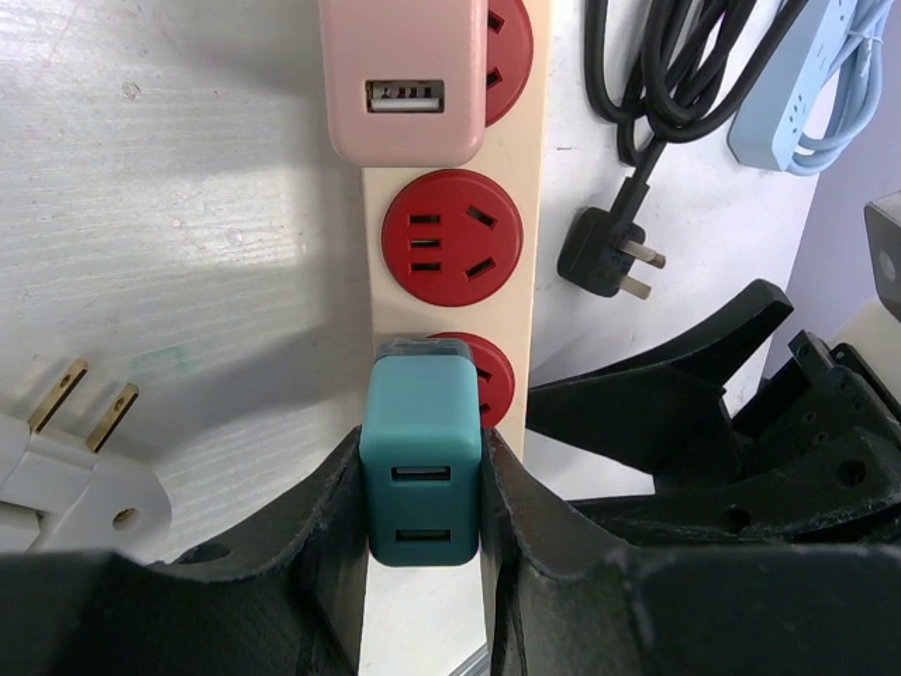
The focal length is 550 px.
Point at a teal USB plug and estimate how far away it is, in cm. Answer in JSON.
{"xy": [420, 458], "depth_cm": 11.7}
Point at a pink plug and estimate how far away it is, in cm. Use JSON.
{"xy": [404, 78], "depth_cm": 10.4}
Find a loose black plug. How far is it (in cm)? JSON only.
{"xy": [606, 261], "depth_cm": 24.5}
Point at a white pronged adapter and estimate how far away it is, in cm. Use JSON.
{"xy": [71, 479], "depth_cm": 11.7}
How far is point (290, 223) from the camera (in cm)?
15.0
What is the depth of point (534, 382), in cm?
26.4
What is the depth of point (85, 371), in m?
0.12
